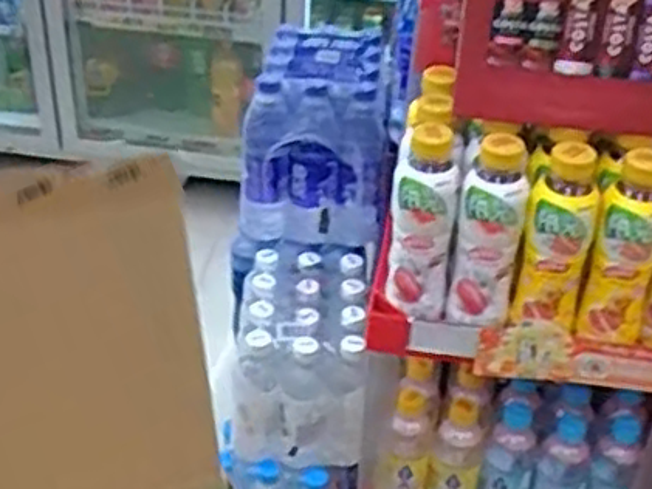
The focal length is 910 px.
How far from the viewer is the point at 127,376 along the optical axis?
559 mm

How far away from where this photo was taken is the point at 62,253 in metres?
0.523

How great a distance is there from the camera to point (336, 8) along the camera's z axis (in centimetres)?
235.1

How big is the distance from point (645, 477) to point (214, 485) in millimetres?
615

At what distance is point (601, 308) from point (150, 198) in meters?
0.534

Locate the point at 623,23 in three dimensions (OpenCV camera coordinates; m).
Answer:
(0.270, -0.200, 0.830)

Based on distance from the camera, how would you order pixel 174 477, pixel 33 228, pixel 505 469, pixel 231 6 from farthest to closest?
pixel 231 6 > pixel 505 469 > pixel 174 477 > pixel 33 228

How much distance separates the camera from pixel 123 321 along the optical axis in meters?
0.552

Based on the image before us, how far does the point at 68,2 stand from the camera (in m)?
2.551

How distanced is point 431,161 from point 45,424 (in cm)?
46.0

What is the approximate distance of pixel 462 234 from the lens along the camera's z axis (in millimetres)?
891

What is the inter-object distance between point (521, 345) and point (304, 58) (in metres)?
0.521

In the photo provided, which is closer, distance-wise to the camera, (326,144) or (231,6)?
(326,144)

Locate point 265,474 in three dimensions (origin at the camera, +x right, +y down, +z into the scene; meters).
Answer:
(-0.075, 0.287, 1.138)

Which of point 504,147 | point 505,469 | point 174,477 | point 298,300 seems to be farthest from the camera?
point 298,300

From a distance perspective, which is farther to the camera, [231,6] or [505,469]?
[231,6]

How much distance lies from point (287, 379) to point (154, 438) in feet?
1.757

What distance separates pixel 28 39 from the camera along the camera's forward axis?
242.8 cm

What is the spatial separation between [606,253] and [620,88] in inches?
6.11

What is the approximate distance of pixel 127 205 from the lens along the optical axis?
0.529 meters

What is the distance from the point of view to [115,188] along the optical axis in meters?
0.526

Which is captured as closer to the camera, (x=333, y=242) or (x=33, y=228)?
(x=33, y=228)

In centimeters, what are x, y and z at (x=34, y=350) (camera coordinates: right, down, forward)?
(-17.1, 6.2, 53.5)
